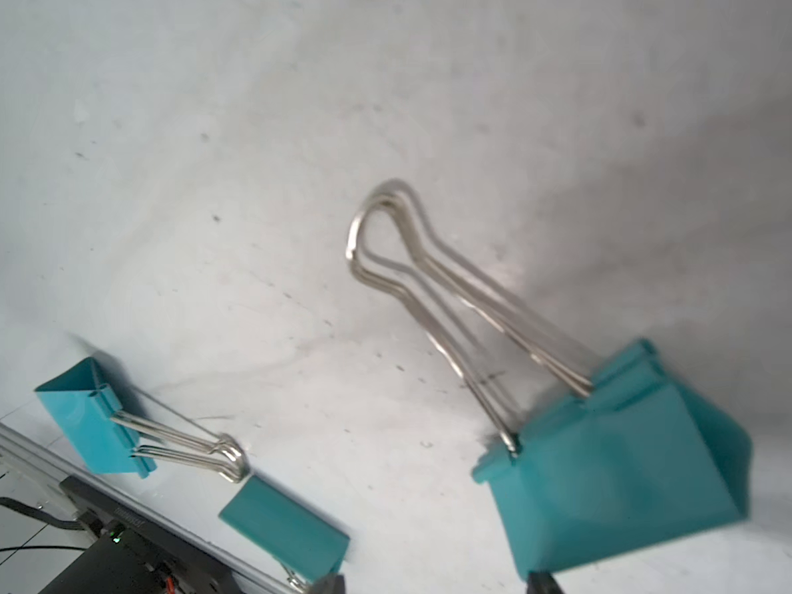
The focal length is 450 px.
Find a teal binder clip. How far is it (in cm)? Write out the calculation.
Position in the image: (276, 522)
Edge pixels: (40, 385), (343, 557)
Apparent size = sqrt((343 - 40)^2 + (557 - 385)^2) = 348 px
Real size: about 14.7 cm
Depth = focal length * real size / apparent size = 450 * 14.7 / 348 = 19.0 cm
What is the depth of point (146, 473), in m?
0.217
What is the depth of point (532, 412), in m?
0.099
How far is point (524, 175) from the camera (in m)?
0.072
